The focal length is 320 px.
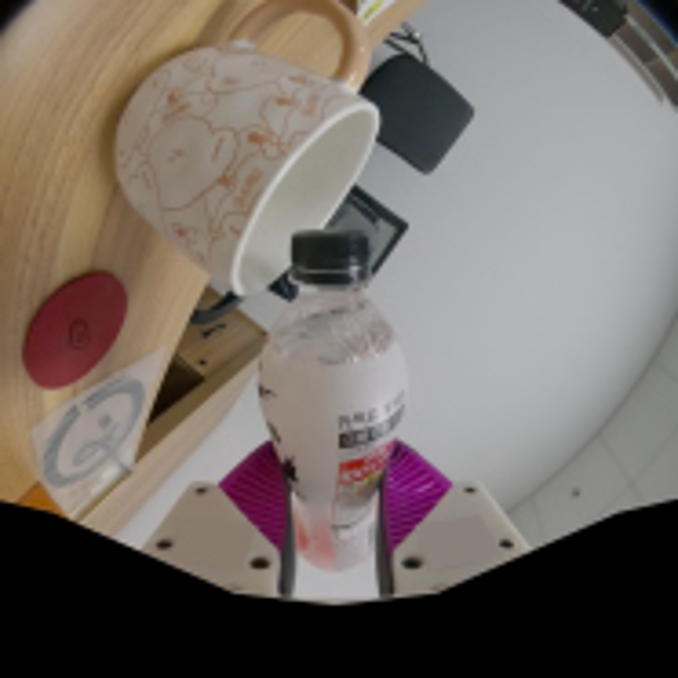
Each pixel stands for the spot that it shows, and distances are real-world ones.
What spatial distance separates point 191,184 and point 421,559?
122 millimetres

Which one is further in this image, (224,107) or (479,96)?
(479,96)

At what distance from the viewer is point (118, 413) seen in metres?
0.27

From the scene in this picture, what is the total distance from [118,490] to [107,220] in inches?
20.05

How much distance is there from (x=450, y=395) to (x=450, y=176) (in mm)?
1019

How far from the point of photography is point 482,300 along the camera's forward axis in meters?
1.32

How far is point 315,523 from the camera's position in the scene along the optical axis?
0.13 meters

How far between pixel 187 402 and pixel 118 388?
0.42m

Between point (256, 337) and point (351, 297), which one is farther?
point (256, 337)

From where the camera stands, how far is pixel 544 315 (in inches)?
50.77

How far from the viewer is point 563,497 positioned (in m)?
1.37

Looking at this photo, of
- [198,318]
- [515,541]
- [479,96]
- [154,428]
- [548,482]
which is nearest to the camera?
[515,541]

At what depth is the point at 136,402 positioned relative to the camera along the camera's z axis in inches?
11.73

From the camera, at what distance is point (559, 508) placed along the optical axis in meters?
1.33

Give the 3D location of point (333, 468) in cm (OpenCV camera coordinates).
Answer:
(-0.2, 4.5, 10.5)

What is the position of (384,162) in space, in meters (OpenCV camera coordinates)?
(0.195, -0.742, 1.189)

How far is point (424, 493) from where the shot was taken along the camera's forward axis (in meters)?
0.10

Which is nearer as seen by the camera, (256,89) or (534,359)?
(256,89)

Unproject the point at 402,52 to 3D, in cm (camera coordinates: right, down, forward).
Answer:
(23.5, -101.0, 76.3)

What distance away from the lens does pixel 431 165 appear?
0.97 metres

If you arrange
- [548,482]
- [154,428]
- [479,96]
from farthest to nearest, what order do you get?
[548,482] > [479,96] > [154,428]

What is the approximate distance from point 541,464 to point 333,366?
2102mm

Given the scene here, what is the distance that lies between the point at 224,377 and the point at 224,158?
77.7 centimetres
